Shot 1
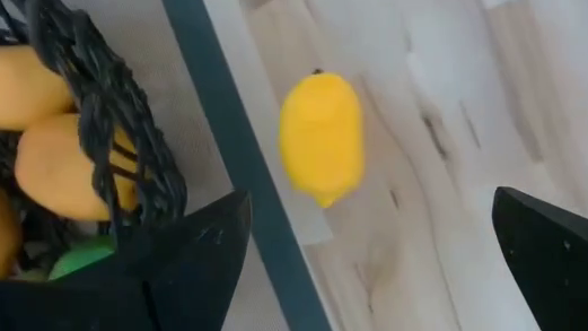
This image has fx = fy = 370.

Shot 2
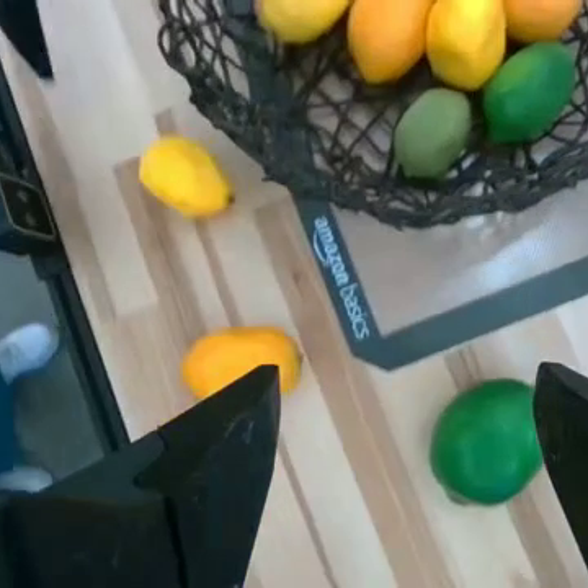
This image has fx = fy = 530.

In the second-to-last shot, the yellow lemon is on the left.
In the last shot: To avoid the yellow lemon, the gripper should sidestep left.
